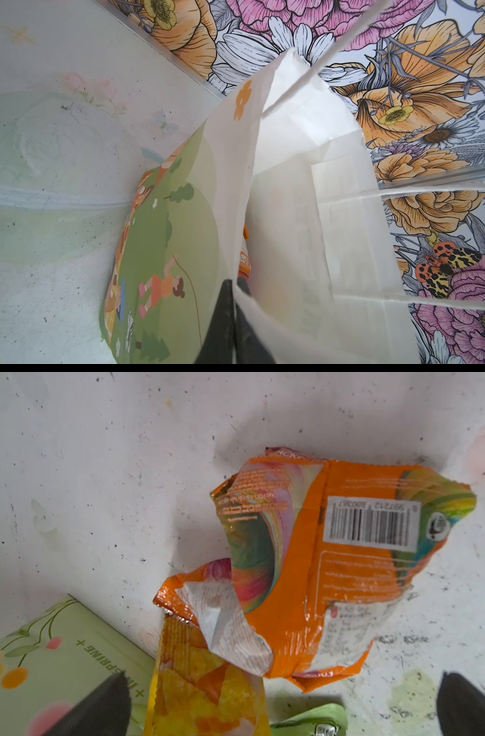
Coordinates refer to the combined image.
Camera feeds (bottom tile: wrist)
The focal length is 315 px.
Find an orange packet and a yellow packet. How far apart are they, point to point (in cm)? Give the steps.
Orange packet: pixel (329, 564), depth: about 12.4 cm
Yellow packet: pixel (202, 705), depth: about 17.2 cm
Gap in the image plane: about 10.0 cm
Depth gap = 17.2 - 12.4 = 4.8 cm
Total distance = sqrt(gap in the image plane^2 + depth gap^2) = sqrt(10.0^2 + 4.8^2) = 11.1 cm
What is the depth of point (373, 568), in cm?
12.1
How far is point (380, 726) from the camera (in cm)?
21.0
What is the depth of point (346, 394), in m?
0.15
